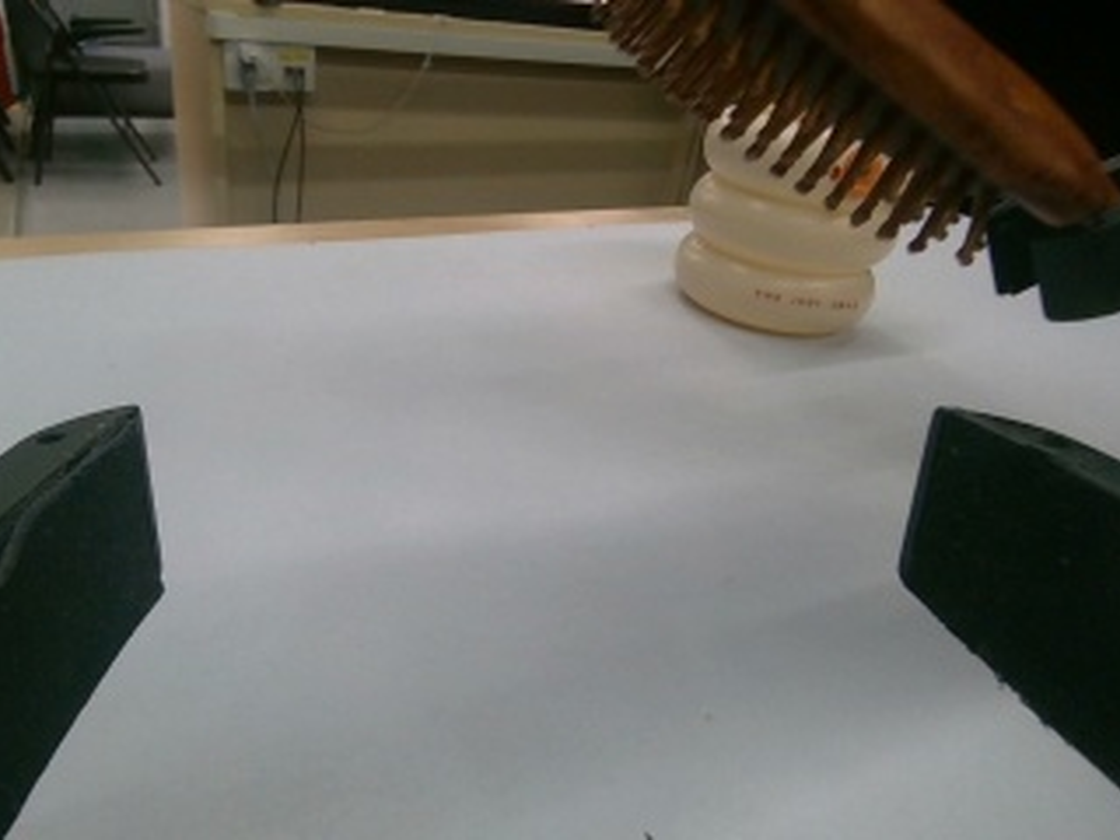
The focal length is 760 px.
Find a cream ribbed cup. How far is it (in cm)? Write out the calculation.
Position in the image: (778, 246)
Opposite edges: (690, 212), (884, 258)
Apparent size = sqrt((884 - 690)^2 + (258 - 212)^2) = 199 px
Physical size ≈ 9.6 cm
Depth = focal length * physical size / apparent size = 760 * 9.6 / 199 = 36.7 cm
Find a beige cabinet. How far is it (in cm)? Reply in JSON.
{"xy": [442, 120], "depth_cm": 163.6}
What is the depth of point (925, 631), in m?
0.209
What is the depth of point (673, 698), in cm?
18.0
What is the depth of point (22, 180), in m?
2.951
